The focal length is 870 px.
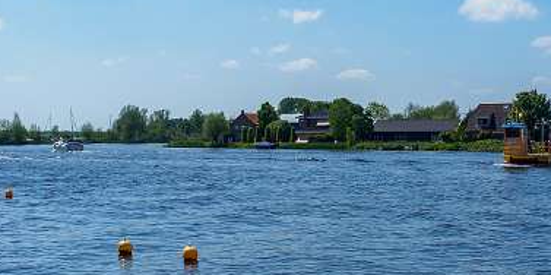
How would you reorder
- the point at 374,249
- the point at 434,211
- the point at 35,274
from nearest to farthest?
the point at 35,274
the point at 374,249
the point at 434,211

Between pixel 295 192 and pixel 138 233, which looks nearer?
pixel 138 233

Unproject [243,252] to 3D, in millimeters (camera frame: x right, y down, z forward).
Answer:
(-1176, 4209, 32027)

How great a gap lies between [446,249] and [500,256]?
2429 mm

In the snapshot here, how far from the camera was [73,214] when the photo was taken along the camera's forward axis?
157 feet

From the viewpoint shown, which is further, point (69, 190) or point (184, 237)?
point (69, 190)

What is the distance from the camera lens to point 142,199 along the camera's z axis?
57977 millimetres

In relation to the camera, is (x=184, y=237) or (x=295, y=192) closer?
(x=184, y=237)

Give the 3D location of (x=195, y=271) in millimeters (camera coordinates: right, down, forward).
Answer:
(-2536, 4232, 27705)

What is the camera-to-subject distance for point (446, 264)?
2882 cm

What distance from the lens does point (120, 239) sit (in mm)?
36308

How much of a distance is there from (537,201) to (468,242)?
22393 mm

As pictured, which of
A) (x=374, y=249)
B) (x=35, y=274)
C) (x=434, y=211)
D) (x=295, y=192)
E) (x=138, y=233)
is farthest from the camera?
(x=295, y=192)

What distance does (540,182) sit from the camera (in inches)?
2948

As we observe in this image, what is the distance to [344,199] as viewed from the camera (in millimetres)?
57727

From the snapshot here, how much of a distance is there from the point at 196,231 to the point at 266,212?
9904 mm

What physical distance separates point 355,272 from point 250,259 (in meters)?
4.48

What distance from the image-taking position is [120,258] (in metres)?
30.8

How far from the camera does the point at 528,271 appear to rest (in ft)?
89.4

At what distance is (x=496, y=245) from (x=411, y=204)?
19.4 meters

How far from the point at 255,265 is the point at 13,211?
25.3 m

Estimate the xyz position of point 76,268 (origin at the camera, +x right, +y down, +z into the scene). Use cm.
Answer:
(-644, 426, 2875)

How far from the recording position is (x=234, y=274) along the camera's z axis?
27.1 metres
